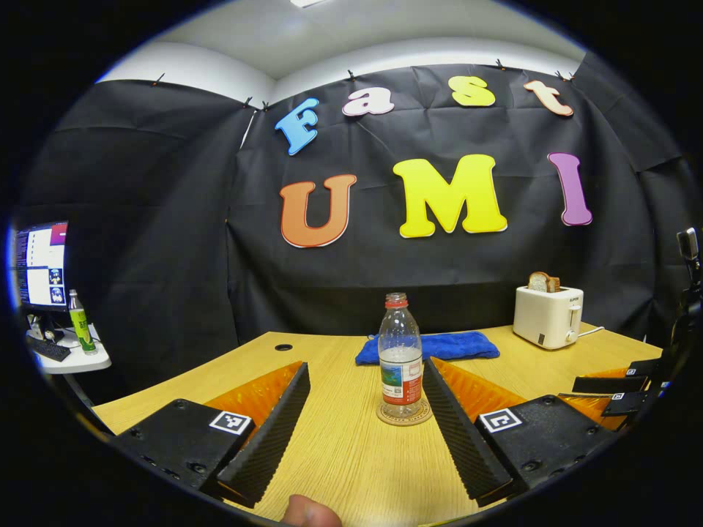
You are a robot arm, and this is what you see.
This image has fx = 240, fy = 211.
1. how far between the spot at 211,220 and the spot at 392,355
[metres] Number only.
0.807
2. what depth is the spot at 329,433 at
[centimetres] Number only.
23.6
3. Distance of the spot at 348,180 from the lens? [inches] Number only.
29.1
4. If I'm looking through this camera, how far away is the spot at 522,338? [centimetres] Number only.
47.0
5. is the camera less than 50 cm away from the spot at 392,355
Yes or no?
yes
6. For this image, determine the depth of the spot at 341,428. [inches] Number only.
9.7
